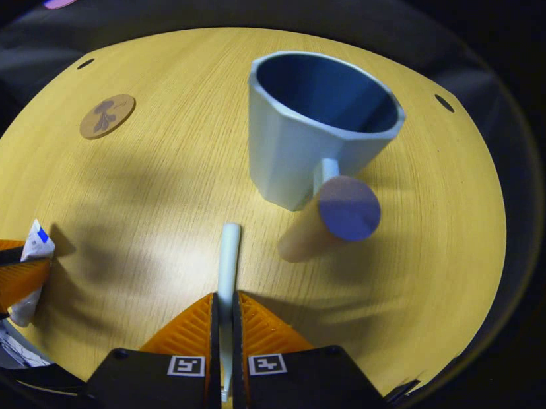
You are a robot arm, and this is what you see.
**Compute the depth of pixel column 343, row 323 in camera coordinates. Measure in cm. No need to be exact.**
14 cm

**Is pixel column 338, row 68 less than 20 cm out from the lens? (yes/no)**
yes

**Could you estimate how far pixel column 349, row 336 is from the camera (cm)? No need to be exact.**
14 cm

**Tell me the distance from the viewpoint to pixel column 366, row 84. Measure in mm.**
94 mm

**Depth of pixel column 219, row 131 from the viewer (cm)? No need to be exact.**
19 cm

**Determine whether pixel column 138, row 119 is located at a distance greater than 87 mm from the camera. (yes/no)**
yes

